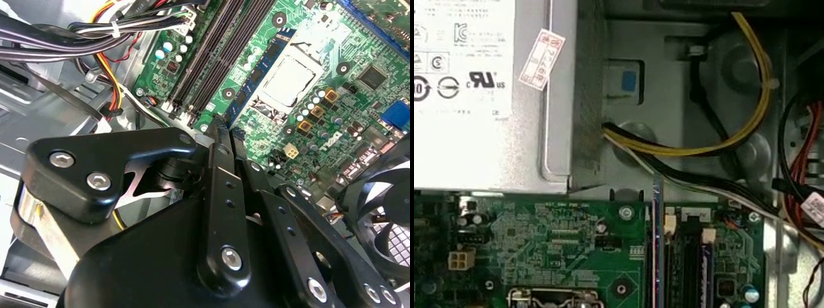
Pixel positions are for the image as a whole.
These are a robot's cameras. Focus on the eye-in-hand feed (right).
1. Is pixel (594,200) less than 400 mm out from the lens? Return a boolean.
true
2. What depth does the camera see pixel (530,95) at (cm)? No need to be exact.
12 cm
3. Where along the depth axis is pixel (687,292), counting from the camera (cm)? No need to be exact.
25 cm
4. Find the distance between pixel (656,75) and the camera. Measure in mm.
272 mm
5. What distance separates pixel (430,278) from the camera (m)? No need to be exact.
0.26 m
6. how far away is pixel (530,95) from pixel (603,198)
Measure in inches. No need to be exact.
6 in
